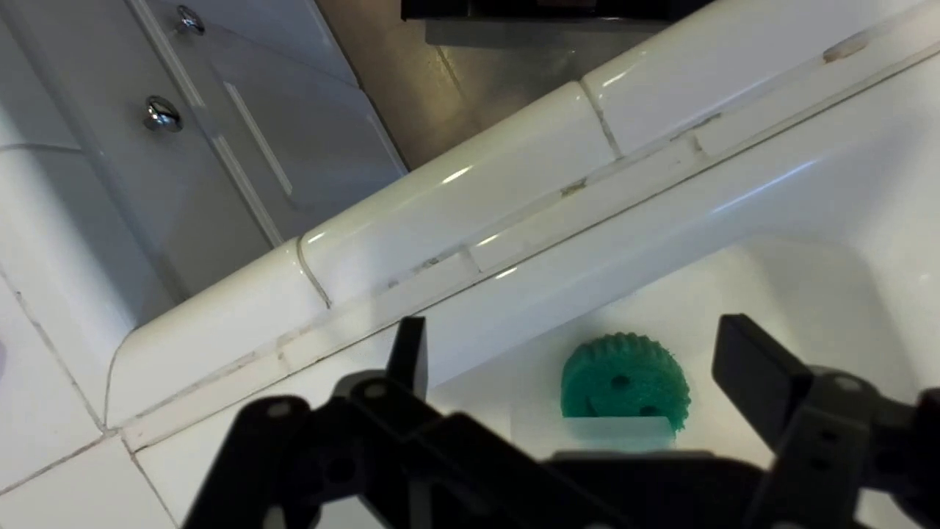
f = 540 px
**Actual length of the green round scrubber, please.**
9.3 centimeters

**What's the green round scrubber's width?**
6.5 centimeters

